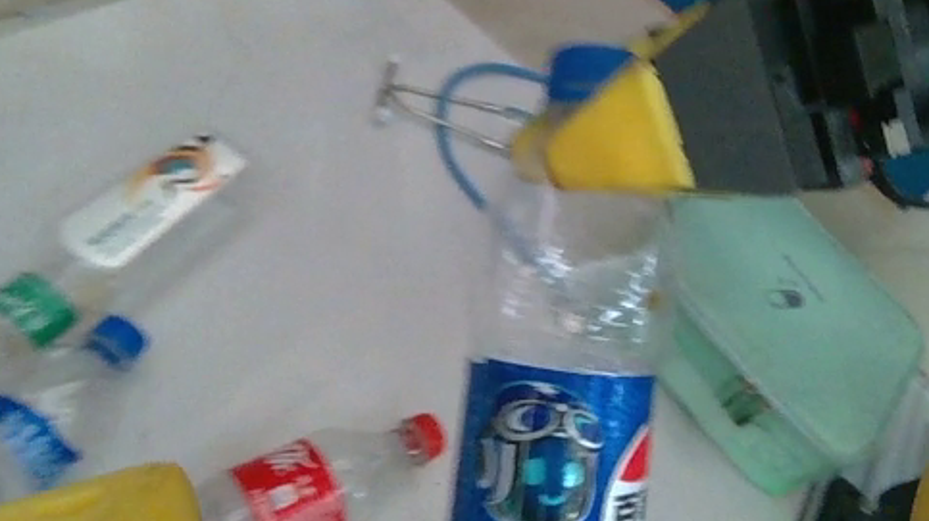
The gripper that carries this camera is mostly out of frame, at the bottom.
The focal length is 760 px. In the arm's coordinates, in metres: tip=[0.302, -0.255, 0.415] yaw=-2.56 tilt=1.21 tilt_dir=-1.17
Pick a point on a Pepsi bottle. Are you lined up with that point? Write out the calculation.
Pepsi bottle: pixel (551, 500)
Going straight down, the gripper lands: below the picture
Offset right in the picture ≈ 0.044 m
Offset up in the picture ≈ 0.040 m
Picture right, in the arm's axes = (cos(yaw), sin(yaw)) = (cos(-2.56), sin(-2.56)) = (-0.836, -0.549)
Picture up, in the arm's axes = (-sin(yaw), cos(yaw)) = (0.549, -0.836)
Move = offset right · picture right + offset up · picture up = 0.044 · (-0.836, -0.549) + 0.040 · (0.549, -0.836) = (-0.015, -0.058) m
Goal = tip + move = (0.302, -0.255) + (-0.015, -0.058) = (0.287, -0.313) m
Distance to move = √((-0.015)² + (-0.058)²) = 0.060 m
Lined up (within 0.02 m)? 0.060 ≥ 0.02, so no
